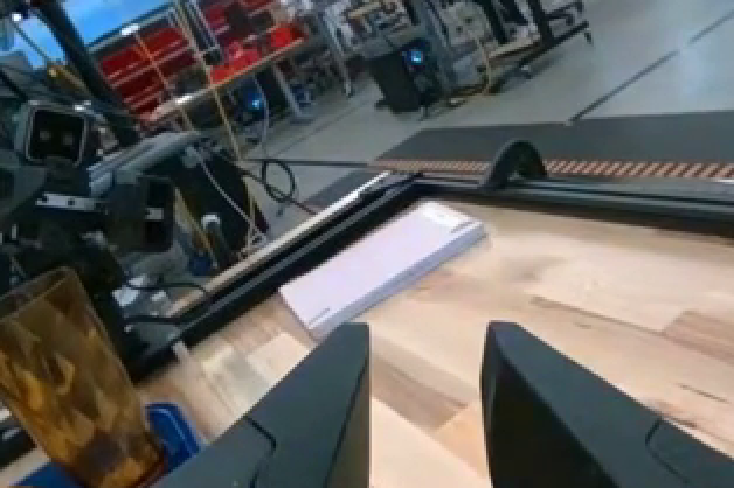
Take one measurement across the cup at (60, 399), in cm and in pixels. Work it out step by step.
Actual size ≈ 7.4 cm
Endpoints: (22, 422), (120, 364)
Size in pixels = √((120 - 22)² + (422 - 364)²) = 114 px
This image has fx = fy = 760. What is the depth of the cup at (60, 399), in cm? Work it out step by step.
Distance from the camera = focal length × actual size / size in pixels = 760 × 7.4 / 114 = 49.3 cm
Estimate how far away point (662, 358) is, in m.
0.401
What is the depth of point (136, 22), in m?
4.992
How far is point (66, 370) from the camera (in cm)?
50.8
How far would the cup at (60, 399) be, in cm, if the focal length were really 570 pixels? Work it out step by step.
Distance from the camera = focal length × actual size / size in pixels = 570 × 7.4 / 114 = 37.0 cm
